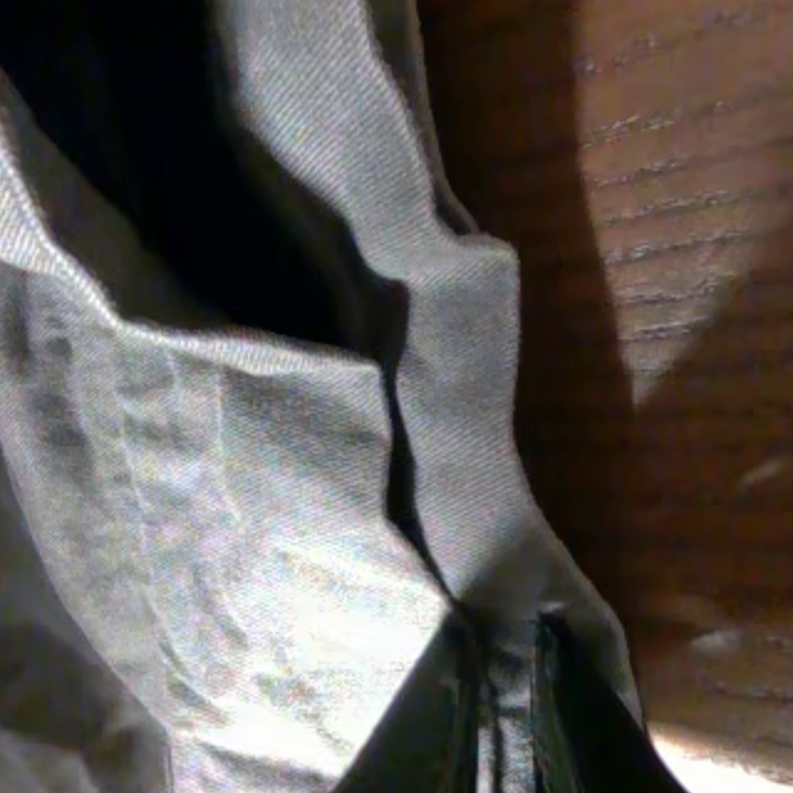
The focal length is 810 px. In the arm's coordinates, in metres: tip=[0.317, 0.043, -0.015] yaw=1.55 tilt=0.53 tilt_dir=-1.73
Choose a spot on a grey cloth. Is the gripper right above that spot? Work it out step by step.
Grey cloth: at (132, 603)
Spot straight below the gripper: (506, 687)
Error right in the image ≈ -0.076 m
Error up in the image ≈ -0.017 m (measured parallel to the ground, though from here the point appears above the landing spot)
Image right, in the arm's axes = (cos(yaw), sin(yaw)) = (cos(1.55), sin(1.55)) = (0.021, 1.000)
Image up, in the arm's axes = (-sin(yaw), cos(yaw)) = (-1.000, 0.021)
Move = error right * image right + error up * image up = -0.076 * (0.021, 1.000) + (-0.017) * (-1.000, 0.021) = (0.015, -0.076) m
Goal = tip + move = (0.317, 0.043) + (0.015, -0.076) = (0.332, -0.033) m
Length of the move = sqrt(0.015^2 + (-0.076)^2) = 0.077 m
Lined up (within 0.02 m)? 0.077 >= 0.02, so no
